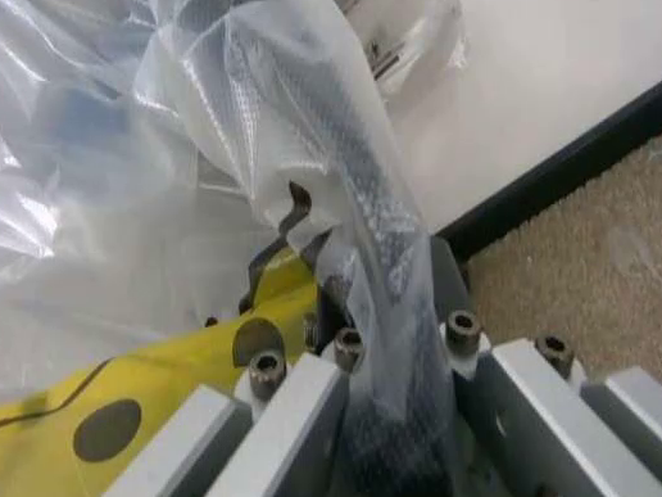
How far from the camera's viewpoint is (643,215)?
42.4 centimetres

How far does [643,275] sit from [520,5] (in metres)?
0.23

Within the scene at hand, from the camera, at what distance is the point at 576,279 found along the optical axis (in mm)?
434

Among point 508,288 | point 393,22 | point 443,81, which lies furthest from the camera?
point 508,288

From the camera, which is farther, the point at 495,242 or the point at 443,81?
the point at 495,242

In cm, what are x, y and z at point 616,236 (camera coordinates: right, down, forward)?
(29.7, -0.9, 43.0)

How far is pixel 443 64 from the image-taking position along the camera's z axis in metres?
0.39

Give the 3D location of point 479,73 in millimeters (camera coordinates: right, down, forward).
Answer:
(147, -130, 406)

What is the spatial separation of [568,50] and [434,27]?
0.498 ft

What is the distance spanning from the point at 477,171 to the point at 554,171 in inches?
3.43

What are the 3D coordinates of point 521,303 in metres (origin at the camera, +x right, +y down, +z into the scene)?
(0.208, 0.045, 0.455)

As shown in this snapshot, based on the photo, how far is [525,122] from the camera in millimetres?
448

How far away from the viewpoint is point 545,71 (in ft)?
1.36

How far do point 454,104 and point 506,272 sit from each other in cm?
16.1

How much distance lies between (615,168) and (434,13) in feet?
0.87

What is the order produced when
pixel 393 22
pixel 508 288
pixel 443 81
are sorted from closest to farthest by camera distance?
pixel 393 22
pixel 443 81
pixel 508 288

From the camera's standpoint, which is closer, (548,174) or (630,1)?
(630,1)

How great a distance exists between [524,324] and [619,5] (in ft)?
0.82

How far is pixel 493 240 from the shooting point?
0.51m

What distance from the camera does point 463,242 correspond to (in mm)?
505

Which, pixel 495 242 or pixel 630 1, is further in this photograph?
pixel 495 242

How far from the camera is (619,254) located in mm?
421

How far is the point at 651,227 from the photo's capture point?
1.362 feet
